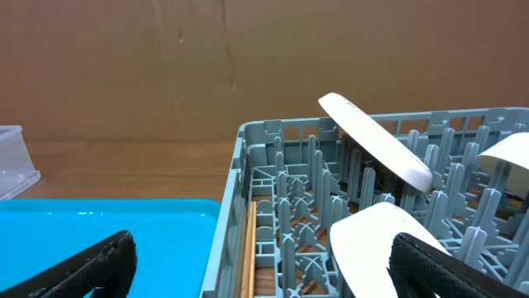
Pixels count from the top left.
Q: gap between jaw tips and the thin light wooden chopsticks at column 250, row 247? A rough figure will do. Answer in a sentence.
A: Measured from the fingertips, the thin light wooden chopsticks at column 250, row 247 is 9 in away.
